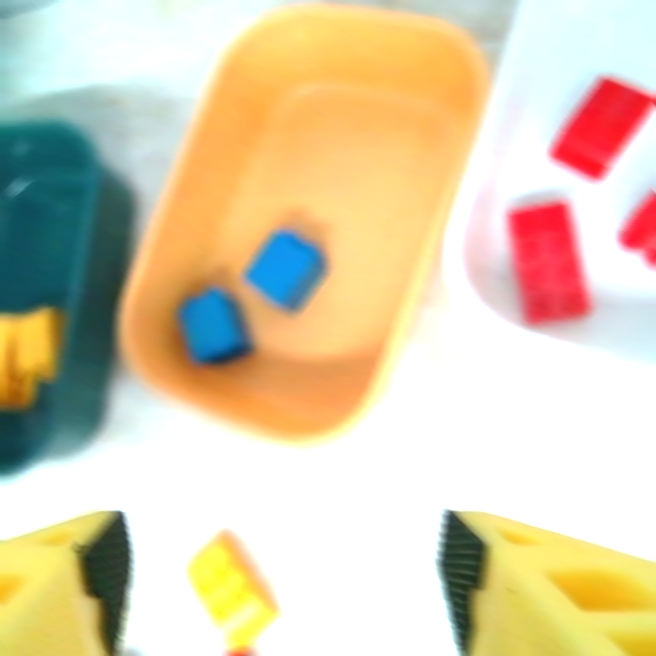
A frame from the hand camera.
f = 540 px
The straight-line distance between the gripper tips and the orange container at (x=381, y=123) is 31.8 centimeters.
